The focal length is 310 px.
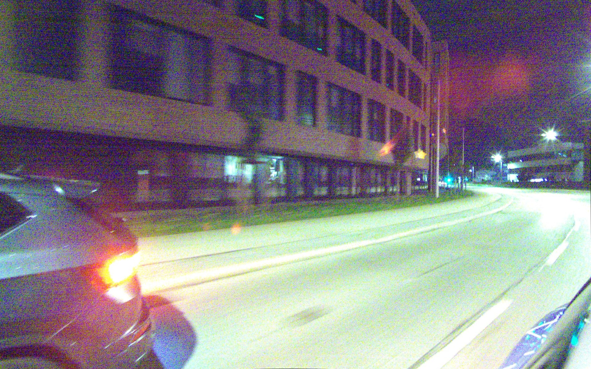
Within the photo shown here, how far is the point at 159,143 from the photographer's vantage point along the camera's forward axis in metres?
13.4

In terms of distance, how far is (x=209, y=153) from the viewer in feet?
49.3

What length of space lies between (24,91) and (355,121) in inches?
659

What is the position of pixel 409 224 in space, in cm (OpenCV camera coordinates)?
(380, 136, 984)

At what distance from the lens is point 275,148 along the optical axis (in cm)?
1629

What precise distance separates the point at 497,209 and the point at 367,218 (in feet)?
31.1

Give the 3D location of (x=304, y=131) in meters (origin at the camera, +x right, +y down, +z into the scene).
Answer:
(0.73, -2.60, 16.76)

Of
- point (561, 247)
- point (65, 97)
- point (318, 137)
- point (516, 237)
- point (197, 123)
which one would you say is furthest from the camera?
point (318, 137)

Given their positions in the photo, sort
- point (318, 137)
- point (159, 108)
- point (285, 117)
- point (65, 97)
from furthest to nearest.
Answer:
point (318, 137) → point (285, 117) → point (159, 108) → point (65, 97)

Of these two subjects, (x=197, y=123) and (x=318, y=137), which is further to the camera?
(x=318, y=137)

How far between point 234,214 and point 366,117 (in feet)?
44.0

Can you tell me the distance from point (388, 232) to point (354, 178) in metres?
16.4

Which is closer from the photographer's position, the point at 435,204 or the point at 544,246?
the point at 544,246

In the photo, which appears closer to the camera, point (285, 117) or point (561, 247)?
point (561, 247)

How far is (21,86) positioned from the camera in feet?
29.8

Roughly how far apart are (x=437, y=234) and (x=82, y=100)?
11.9m

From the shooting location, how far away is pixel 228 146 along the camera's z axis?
1536 centimetres

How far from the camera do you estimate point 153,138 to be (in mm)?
12946

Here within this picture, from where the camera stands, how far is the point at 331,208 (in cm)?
1341

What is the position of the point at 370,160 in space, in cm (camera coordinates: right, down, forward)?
(608, -152, 2363)

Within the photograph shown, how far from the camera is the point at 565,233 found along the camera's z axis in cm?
893

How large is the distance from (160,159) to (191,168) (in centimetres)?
161

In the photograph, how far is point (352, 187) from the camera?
2447 cm
